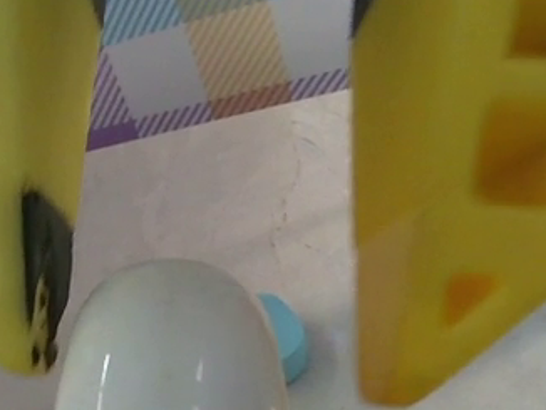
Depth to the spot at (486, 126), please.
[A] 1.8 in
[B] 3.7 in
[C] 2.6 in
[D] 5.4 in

C

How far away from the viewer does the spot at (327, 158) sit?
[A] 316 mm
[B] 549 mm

B

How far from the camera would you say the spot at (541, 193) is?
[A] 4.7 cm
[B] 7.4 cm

B

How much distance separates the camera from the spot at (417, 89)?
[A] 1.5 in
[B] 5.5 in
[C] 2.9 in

C

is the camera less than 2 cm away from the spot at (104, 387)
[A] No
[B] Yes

A

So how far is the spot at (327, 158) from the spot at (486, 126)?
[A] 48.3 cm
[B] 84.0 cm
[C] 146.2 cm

A

